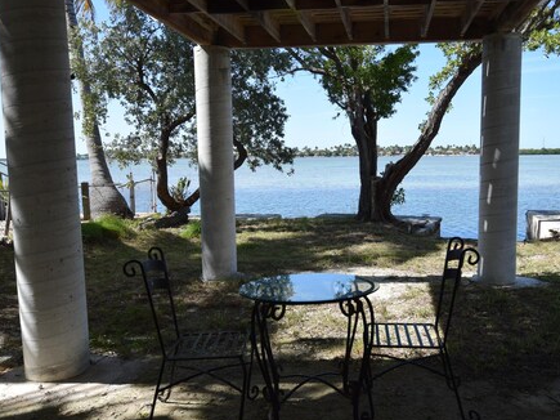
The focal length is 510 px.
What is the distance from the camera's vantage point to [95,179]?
14.4m

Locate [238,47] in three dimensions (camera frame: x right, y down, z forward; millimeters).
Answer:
(-553, -2231, 7079)

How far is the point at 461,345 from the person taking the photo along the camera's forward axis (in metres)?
4.34

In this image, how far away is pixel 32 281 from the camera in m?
3.91

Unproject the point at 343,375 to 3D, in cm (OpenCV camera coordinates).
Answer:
(44, 115, 349)

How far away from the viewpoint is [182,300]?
6.32 metres

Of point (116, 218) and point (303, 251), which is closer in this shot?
point (303, 251)

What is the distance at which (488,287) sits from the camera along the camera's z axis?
625 cm

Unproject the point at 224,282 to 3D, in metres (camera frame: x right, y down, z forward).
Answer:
(-0.75, 1.00, 7.08)

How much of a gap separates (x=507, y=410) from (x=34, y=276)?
3461mm

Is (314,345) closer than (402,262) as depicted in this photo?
Yes

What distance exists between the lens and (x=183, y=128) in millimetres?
14772

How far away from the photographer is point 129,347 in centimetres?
470

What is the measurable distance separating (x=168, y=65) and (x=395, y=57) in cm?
573

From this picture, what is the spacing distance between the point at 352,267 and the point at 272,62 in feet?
24.7

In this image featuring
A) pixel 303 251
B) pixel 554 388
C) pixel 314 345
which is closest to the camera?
pixel 554 388

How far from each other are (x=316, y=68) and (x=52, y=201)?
1066 cm

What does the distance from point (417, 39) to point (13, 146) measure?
5.01 metres

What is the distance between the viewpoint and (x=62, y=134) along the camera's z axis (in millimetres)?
3933

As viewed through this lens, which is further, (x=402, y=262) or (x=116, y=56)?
(x=116, y=56)

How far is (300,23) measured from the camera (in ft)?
21.3

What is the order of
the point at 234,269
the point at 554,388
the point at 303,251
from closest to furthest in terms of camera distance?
the point at 554,388, the point at 234,269, the point at 303,251

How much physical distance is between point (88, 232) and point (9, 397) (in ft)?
21.5
